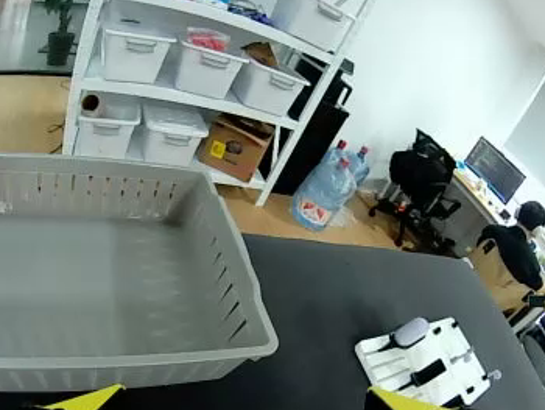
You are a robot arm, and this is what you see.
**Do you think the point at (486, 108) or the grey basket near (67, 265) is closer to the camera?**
grey basket near (67, 265)

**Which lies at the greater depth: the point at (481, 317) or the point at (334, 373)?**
point at (481, 317)

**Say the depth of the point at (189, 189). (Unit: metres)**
0.398

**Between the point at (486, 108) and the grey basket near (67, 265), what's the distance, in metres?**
3.544

